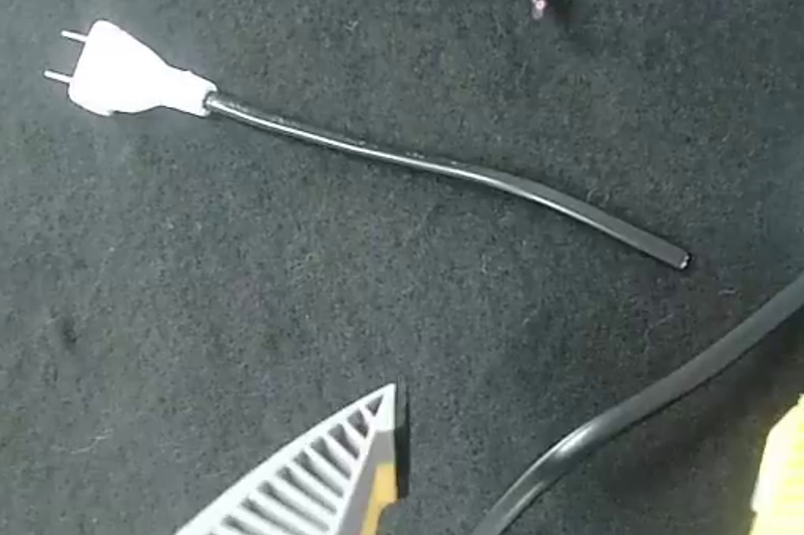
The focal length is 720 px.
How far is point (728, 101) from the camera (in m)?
0.154
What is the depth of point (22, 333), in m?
0.202
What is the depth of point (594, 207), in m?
0.156
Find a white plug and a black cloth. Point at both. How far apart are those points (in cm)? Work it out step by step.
White plug: pixel (120, 74), depth: about 19.5 cm
Black cloth: pixel (180, 288), depth: about 18.9 cm
Gap in the image plane: about 6.0 cm
Depth gap = 19.5 - 18.9 = 0.6 cm
Total distance = sqrt(gap in the image plane^2 + depth gap^2) = sqrt(6.0^2 + 0.6^2) = 6.0 cm
